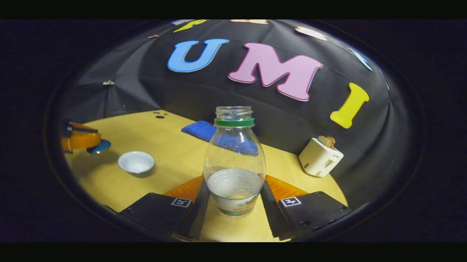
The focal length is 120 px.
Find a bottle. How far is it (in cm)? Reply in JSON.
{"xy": [234, 157], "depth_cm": 10.0}
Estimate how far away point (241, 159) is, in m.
0.100
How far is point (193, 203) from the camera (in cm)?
8.0
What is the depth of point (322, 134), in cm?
55.3
